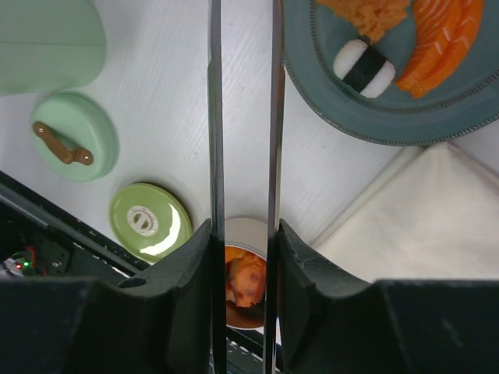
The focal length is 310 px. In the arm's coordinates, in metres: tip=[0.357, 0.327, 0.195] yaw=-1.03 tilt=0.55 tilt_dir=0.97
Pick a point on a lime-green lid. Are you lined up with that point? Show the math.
Lime-green lid: at (150, 221)
Where the gripper would land: (290, 139)
Gap right in the image ≈ -0.171 m
Gap up in the image ≈ -0.114 m
Image right, in the arm's axes = (cos(yaw), sin(yaw)) = (cos(-1.03), sin(-1.03)) = (0.515, -0.857)
Image up, in the arm's axes = (-sin(yaw), cos(yaw)) = (0.857, 0.515)
Move = gap right · image right + gap up · image up = -0.171 · (0.515, -0.857) + (-0.114) · (0.857, 0.515) = (-0.186, 0.088) m
New position = tip + move = (0.357, 0.327) + (-0.186, 0.088) = (0.171, 0.415) m
Distance to move = √((-0.186)² + 0.088²) = 0.206 m
Lined up (within 0.02 m)? 0.206 ≥ 0.02, so no
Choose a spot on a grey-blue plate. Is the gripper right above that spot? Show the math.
Grey-blue plate: at (463, 105)
Where the gripper would land: (290, 139)
Gap right in the image ≈ 0.144 m
Gap up in the image ≈ 0.041 m
Image right, in the arm's axes = (cos(yaw), sin(yaw)) = (cos(-1.03), sin(-1.03)) = (0.515, -0.857)
Image up, in the arm's axes = (-sin(yaw), cos(yaw)) = (0.857, 0.515)
Move = gap right · image right + gap up · image up = 0.144 · (0.515, -0.857) + 0.041 · (0.857, 0.515) = (0.109, -0.102) m
New position = tip + move = (0.357, 0.327) + (0.109, -0.102) = (0.466, 0.225) m
Distance to move = √(0.109² + (-0.102)²) = 0.149 m
Lined up (within 0.02 m)? 0.149 ≥ 0.02, so no
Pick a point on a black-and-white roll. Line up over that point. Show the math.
Black-and-white roll: at (361, 66)
Where the gripper would land: (290, 139)
Gap right in the image ≈ 0.057 m
Gap up in the image ≈ 0.070 m
Image right, in the arm's axes = (cos(yaw), sin(yaw)) = (cos(-1.03), sin(-1.03)) = (0.515, -0.857)
Image up, in the arm's axes = (-sin(yaw), cos(yaw)) = (0.857, 0.515)
Move = gap right · image right + gap up · image up = 0.057 · (0.515, -0.857) + 0.070 · (0.857, 0.515) = (0.089, -0.013) m
New position = tip + move = (0.357, 0.327) + (0.089, -0.013) = (0.446, 0.314) m
Distance to move = √(0.089² + (-0.013)²) = 0.090 m
Lined up before the move (within 0.02 m)? 0.090 ≥ 0.02, so no
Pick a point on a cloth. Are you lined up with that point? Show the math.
Cloth: at (429, 226)
Where the gripper would land: (290, 139)
Gap right in the image ≈ 0.142 m
Gap up in the image ≈ -0.076 m
Image right, in the arm's axes = (cos(yaw), sin(yaw)) = (cos(-1.03), sin(-1.03)) = (0.515, -0.857)
Image up, in the arm's axes = (-sin(yaw), cos(yaw)) = (0.857, 0.515)
Move = gap right · image right + gap up · image up = 0.142 · (0.515, -0.857) + (-0.076) · (0.857, 0.515) = (0.008, -0.161) m
New position = tip + move = (0.357, 0.327) + (0.008, -0.161) = (0.365, 0.166) m
Distance to move = √(0.008² + (-0.161)²) = 0.161 m
Lined up (within 0.02 m)? 0.161 ≥ 0.02, so no
